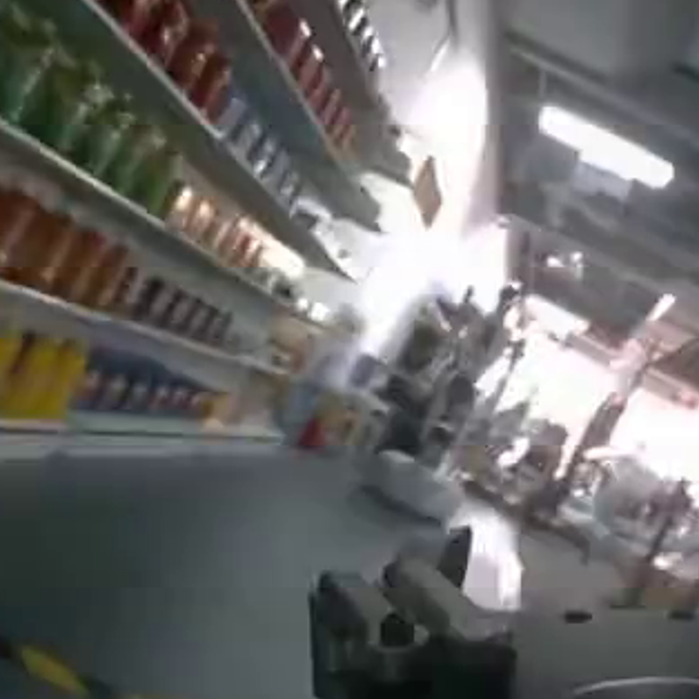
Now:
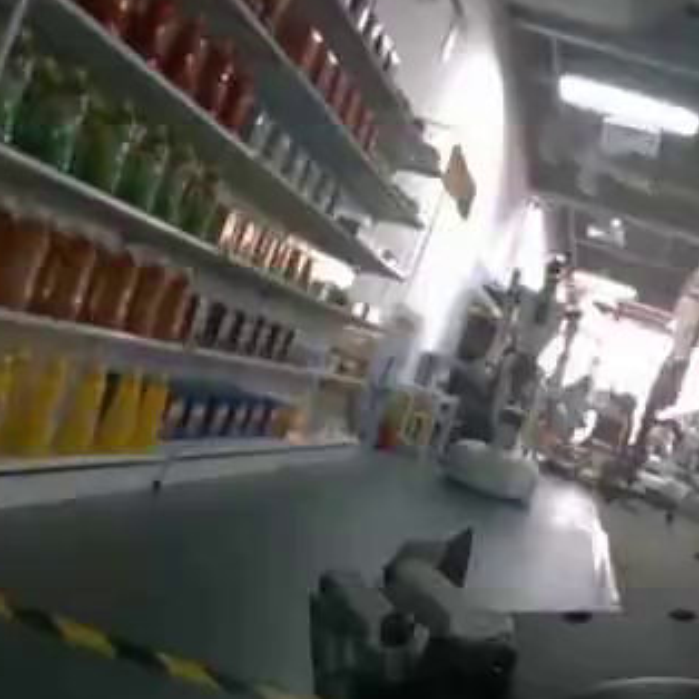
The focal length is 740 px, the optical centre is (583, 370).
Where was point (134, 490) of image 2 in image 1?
[29, 460]
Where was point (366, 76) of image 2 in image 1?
[349, 76]
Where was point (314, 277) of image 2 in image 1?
[263, 265]
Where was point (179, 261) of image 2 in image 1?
[121, 230]
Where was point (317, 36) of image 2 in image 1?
[305, 29]
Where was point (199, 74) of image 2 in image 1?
[175, 49]
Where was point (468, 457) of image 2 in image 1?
[391, 469]
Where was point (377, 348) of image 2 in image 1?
[316, 345]
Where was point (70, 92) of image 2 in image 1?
[32, 43]
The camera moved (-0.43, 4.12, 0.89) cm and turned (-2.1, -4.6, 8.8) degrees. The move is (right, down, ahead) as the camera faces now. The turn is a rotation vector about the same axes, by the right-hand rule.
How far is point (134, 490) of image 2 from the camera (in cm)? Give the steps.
Match in image 1: (29, 460)
Lens distortion: too large to triangulate
Depth by eye ≈ 231.3 cm
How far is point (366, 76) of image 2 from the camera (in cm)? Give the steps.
Match in image 1: (349, 76)
Lens distortion: small
Corrected for the turn = (349, 76) rotated by (2.1, 4.6, -8.8) degrees = (366, 86)
Parallax in y = 86 - 76 = 10 px
Pixels from centre = 86 - 370 = -284 px
Depth = (focal length · move down - pixels from centre · move ahead) / parallax = (740 · 4.12 - (-284) · 0.89) / 10 = (3048.8 - (-252.76)) / 10 = 3301.56 / 10 = 330.2 cm
